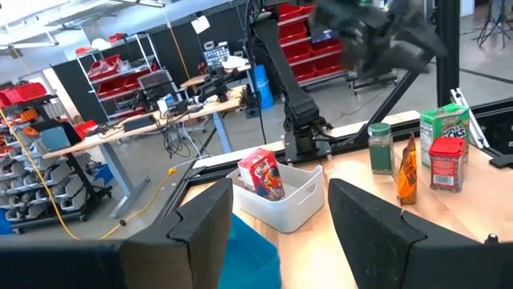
How far past the fingertips, in the pointing direction, is the red cereal box at pixel <259, 164>, in centimeters?

39.2 centimetres.

How far past the fingertips, in the pointing direction, is the orange packet at pixel <406, 175>, in centimeters?

30.9 centimetres.

is the red cereal box at pixel <259, 164> left of the jaws

Yes.

